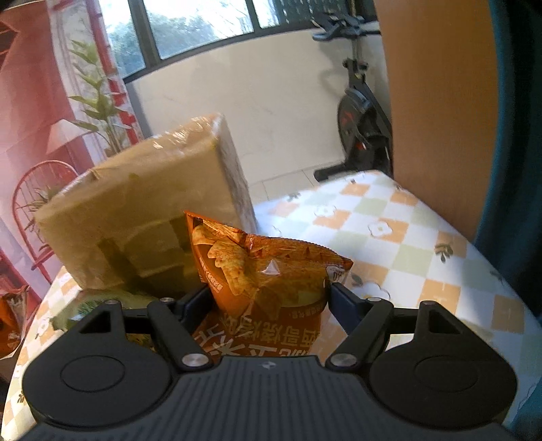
Give the depth of the brown-orange chip bag at x=268, y=271 relative to the camera. Measure in metres. Roughly is fine. 0.13 m
Out of the exercise bike at x=362, y=118 and the wooden panel at x=437, y=111, which one is the farther away? The exercise bike
Any idea how far the exercise bike at x=362, y=118 is from the wooden panel at x=437, y=111 (metres)? Roughly is fine. 0.87 m
Could you tell me how far apart the spot at pixel x=175, y=50 and the brown-orange chip bag at x=268, y=271 really are (metres)? Roughly is fine. 1.79 m
Give me the depth of the spot at pixel x=403, y=202. Measure in metres. Roughly is fine. 0.43 m
Say the depth of the spot at pixel x=227, y=164. Measure in metres. Roughly is fine. 0.27 m
So how far away from us is the spot at pixel x=280, y=265 in this picture (metres)? Roughly is fine. 0.13 m
